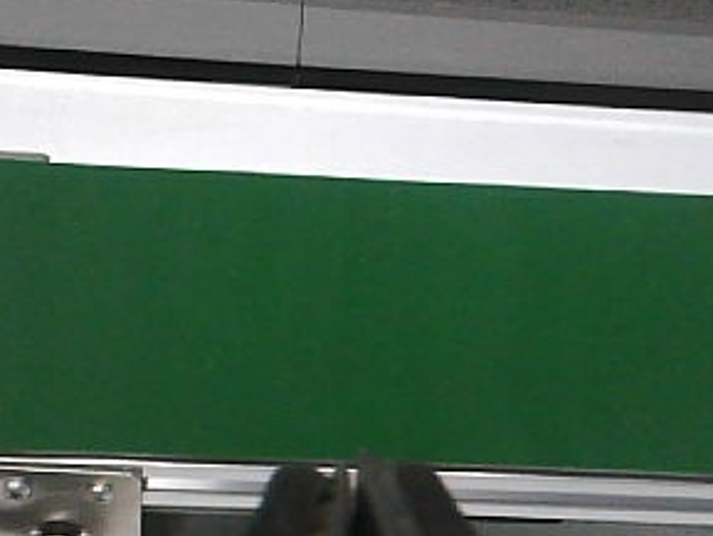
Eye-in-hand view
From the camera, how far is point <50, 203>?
It's 451 mm away.
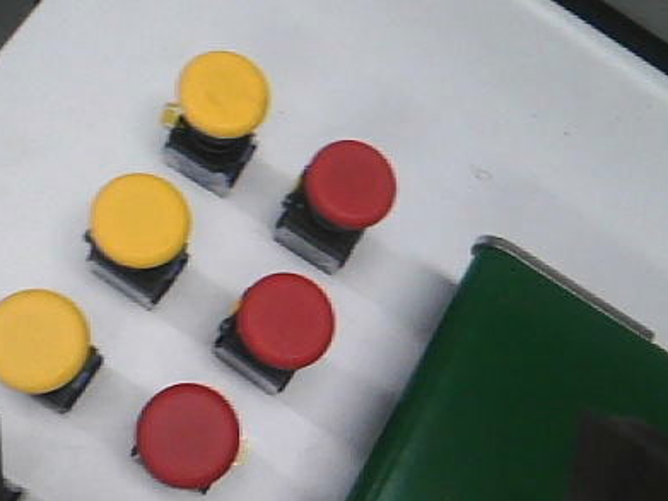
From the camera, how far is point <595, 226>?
It's 447 mm away.
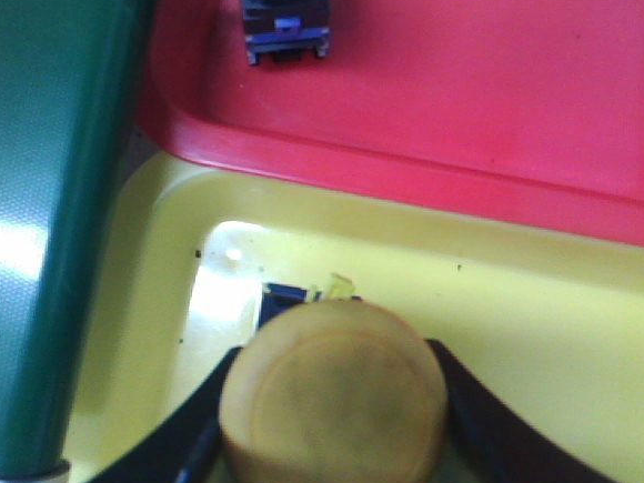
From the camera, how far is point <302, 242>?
It's 204 mm away.
